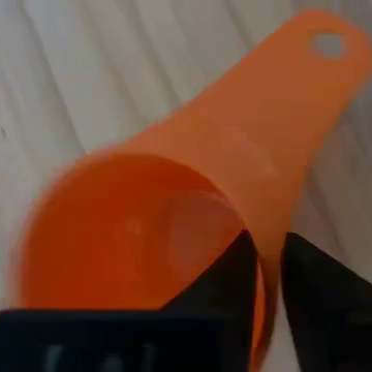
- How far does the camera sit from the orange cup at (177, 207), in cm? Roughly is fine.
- Around 14 centimetres.
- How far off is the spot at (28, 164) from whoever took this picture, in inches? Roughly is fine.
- Around 8 inches.
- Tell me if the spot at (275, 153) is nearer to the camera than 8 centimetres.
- No.
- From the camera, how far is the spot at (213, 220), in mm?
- Around 137 millimetres.
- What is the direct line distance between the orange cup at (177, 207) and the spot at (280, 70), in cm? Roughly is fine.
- Around 7 centimetres.
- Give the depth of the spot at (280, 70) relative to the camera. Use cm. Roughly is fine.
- Around 12 centimetres.
